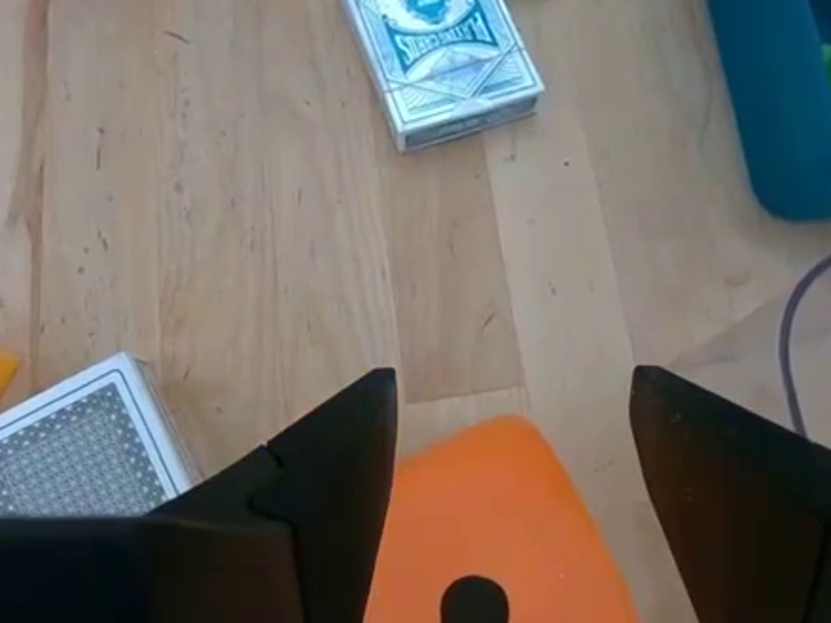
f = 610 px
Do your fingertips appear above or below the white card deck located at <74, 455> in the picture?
In the picture, the fingertips are above the white card deck located at <74, 455>.

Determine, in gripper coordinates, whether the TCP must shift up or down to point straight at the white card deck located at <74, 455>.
Shift down.

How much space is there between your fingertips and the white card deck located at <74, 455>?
Close to 176 millimeters.

